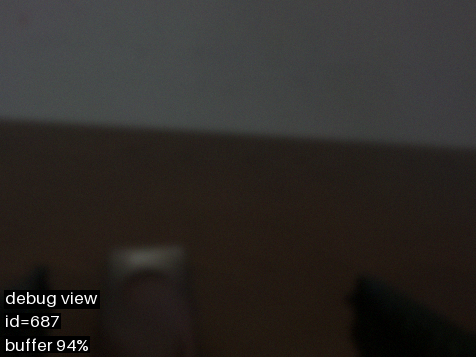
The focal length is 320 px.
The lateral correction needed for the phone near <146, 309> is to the left.
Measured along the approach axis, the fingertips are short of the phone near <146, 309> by 125 millimetres.
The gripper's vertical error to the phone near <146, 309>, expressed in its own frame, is 148 millimetres down.
